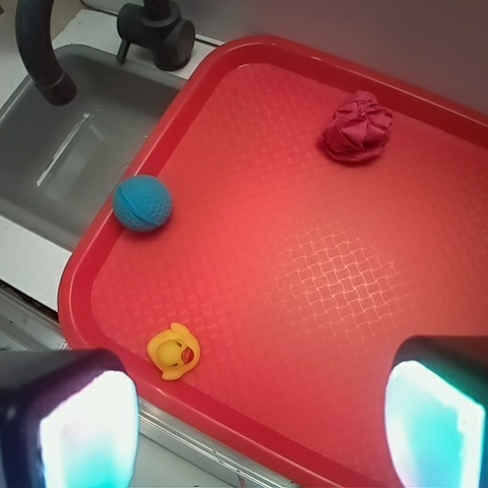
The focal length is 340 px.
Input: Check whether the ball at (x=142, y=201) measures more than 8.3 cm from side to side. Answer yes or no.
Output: No.
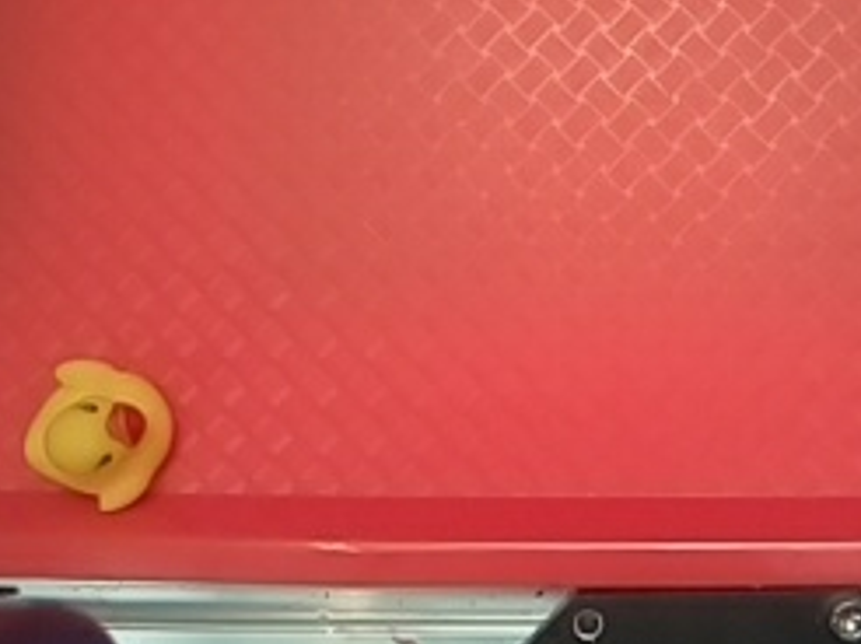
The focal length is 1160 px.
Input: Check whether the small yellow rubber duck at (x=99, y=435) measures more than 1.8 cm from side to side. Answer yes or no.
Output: Yes.
